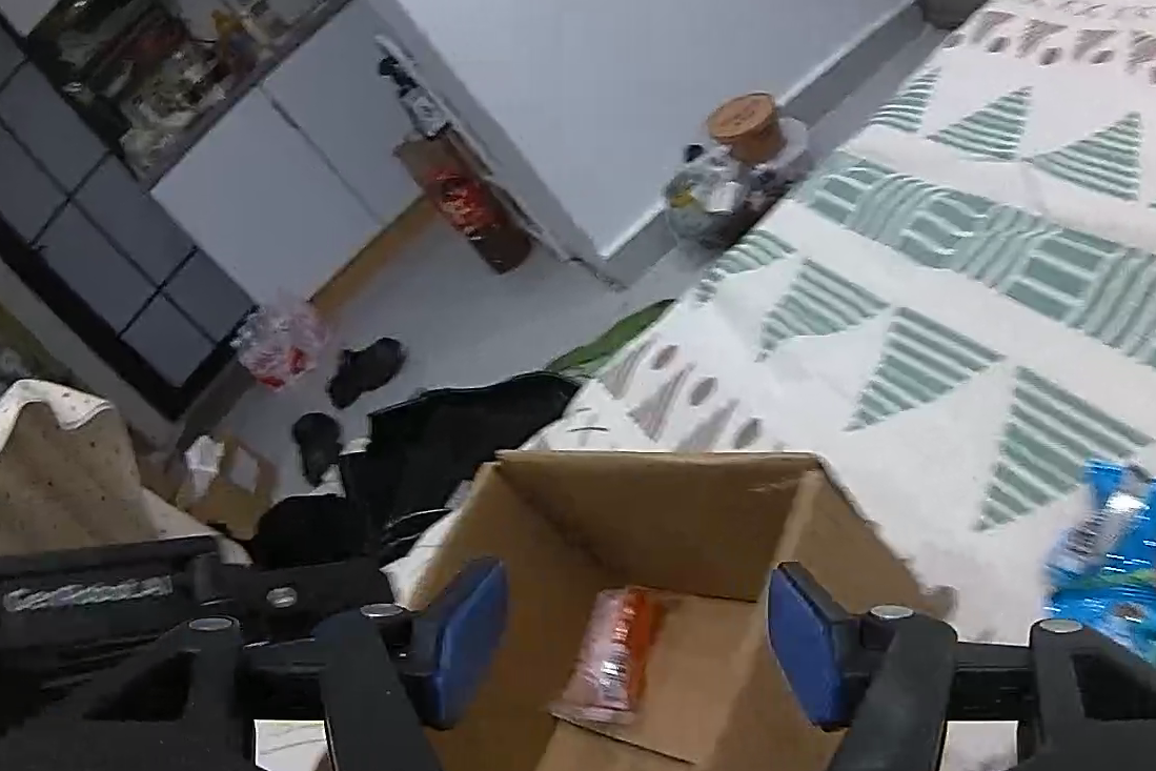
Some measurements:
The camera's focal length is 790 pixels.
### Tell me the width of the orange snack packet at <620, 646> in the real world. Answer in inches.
1.1 inches

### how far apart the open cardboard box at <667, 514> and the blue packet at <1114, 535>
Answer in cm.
15.5 centimeters

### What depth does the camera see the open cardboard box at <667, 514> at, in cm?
28.0 centimeters

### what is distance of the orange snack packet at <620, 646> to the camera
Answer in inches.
12.1 inches

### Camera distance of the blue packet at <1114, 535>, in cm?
21.3 centimeters

